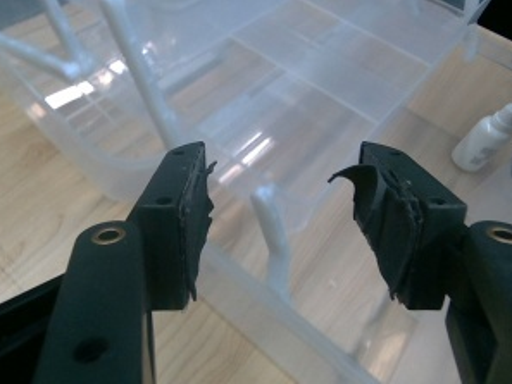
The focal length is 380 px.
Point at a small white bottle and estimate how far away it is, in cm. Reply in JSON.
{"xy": [488, 133], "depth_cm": 33.8}
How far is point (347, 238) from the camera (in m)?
0.316
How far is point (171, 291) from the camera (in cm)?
8.3
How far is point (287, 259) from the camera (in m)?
0.179
